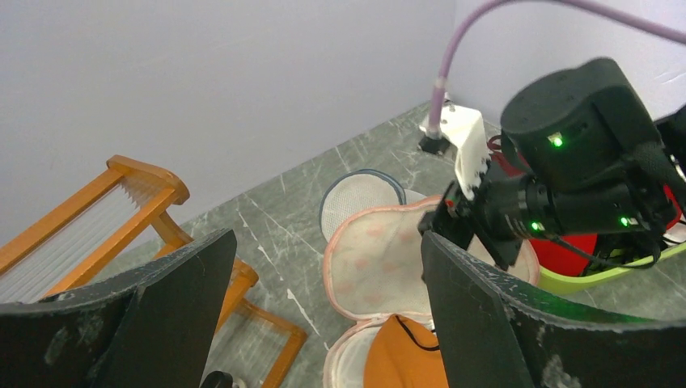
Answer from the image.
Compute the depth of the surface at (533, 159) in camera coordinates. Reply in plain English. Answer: The surface at (533, 159) is at a depth of 0.228 meters.
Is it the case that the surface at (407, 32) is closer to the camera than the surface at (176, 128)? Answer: nope
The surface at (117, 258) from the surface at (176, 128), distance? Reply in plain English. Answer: The 3D distance between the surface at (117, 258) and the surface at (176, 128) comes to 0.286 meters.
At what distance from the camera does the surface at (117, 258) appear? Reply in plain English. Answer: The surface at (117, 258) sits 0.675 meters from the camera.
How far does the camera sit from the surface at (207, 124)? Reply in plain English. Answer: Relative to the camera, the surface at (207, 124) sits at a depth of 0.650 meters.
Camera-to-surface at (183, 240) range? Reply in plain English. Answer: The picture puts the surface at (183, 240) at a depth of 0.436 meters.
